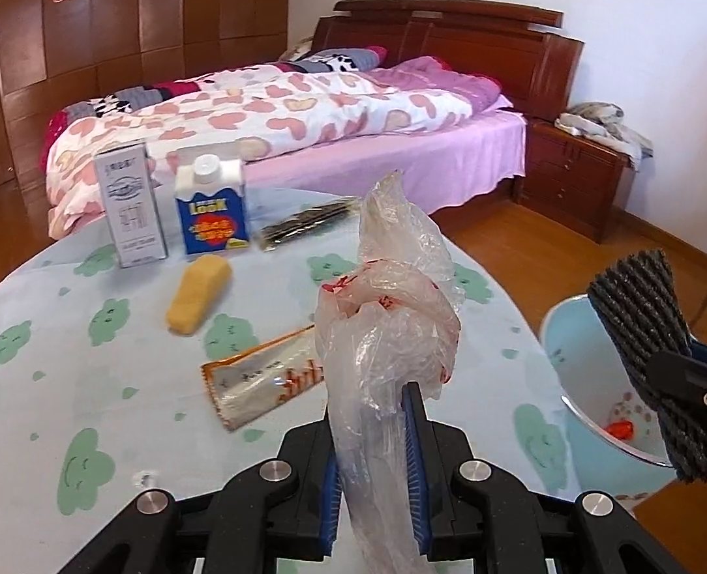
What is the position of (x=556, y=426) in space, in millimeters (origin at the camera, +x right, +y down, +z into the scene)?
(135, 94, 234)

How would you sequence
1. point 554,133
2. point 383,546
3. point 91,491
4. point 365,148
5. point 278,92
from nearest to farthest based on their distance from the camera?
point 383,546 < point 91,491 < point 365,148 < point 278,92 < point 554,133

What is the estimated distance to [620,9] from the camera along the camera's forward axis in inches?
53.55

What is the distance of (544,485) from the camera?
0.199 m

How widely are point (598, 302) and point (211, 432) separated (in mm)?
244

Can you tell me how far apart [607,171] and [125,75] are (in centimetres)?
337.8

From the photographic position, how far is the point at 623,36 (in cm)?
143.1

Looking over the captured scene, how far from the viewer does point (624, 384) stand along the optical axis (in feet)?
1.323

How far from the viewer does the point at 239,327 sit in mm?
321

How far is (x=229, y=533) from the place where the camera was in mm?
56

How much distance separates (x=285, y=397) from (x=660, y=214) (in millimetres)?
2284

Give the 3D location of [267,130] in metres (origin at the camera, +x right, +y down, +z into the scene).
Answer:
(-0.247, -0.442, 1.062)

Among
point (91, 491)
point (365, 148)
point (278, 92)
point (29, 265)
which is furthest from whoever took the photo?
point (278, 92)

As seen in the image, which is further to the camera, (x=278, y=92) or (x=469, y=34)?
(x=469, y=34)

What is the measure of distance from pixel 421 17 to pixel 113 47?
7.666ft

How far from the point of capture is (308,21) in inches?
121.66

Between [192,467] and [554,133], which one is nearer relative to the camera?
[192,467]

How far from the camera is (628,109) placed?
5.253 feet

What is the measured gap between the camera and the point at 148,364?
282mm

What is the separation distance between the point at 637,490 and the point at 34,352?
1.785ft

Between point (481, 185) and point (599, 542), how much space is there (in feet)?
5.838

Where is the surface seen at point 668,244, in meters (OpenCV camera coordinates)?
(1.722, -0.247, 1.705)

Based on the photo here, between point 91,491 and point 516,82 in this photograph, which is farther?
point 516,82
